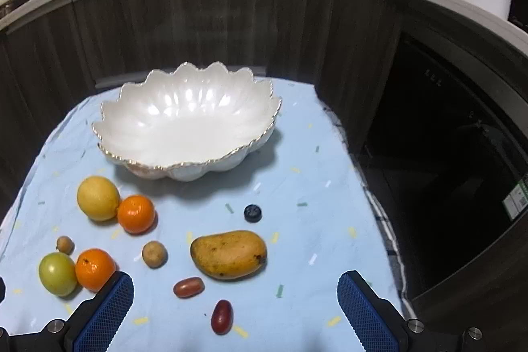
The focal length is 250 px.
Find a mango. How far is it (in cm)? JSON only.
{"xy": [229, 254], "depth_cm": 22.9}
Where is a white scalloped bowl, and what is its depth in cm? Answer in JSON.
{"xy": [187, 123], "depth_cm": 40.6}
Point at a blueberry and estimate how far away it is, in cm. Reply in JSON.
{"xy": [253, 213], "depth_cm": 28.4}
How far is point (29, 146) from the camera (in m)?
0.771
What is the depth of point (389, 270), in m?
0.236
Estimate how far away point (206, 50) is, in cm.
63.5
